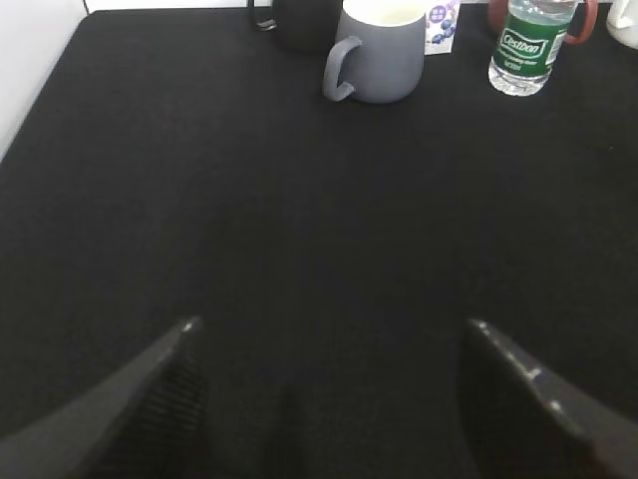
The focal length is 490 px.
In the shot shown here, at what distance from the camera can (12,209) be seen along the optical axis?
0.391 m

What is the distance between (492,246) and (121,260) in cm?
27.4

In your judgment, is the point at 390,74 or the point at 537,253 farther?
the point at 390,74

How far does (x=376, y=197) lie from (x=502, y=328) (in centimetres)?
14.1

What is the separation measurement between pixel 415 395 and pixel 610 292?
0.534 ft

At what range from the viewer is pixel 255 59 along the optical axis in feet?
1.779

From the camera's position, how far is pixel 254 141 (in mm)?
449

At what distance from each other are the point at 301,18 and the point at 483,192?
27.1 cm

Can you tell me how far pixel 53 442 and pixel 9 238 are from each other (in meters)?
0.364

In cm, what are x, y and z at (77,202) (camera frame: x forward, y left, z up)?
(39.6, 19.4, 1.7)

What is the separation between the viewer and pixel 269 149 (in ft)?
1.450

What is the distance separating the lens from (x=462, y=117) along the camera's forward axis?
0.477 m

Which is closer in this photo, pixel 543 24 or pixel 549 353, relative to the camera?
pixel 549 353

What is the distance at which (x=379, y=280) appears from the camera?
0.348 m

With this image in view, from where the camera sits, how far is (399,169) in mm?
426

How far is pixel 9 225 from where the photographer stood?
38.0 cm

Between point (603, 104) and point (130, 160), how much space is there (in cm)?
46.0

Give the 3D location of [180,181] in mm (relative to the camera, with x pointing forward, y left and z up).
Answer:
(414, 116, 35)

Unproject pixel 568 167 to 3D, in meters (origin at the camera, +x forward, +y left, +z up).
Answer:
(0.431, -0.217, 0.049)

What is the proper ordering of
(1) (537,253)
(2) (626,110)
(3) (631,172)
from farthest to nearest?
(2) (626,110) > (3) (631,172) > (1) (537,253)

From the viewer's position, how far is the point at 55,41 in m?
0.550

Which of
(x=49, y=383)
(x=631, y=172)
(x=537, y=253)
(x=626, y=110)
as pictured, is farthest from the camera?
(x=626, y=110)

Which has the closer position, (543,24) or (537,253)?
(537,253)
